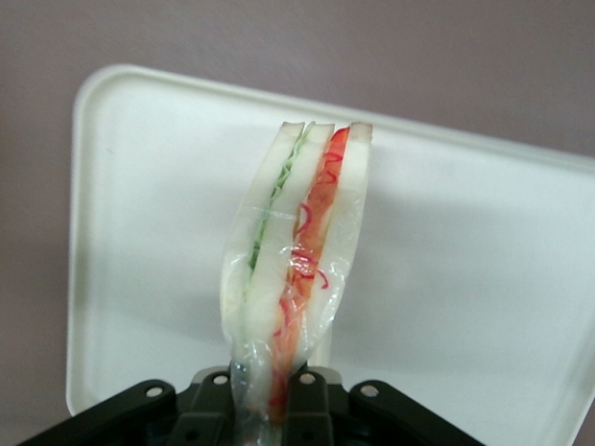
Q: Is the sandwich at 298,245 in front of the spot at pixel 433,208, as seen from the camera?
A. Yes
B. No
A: A. Yes
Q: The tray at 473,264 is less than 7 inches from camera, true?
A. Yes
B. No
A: B. No
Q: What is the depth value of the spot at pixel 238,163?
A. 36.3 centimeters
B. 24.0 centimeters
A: B. 24.0 centimeters
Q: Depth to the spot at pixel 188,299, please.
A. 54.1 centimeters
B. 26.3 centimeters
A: B. 26.3 centimeters
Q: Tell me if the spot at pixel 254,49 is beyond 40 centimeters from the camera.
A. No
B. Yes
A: A. No
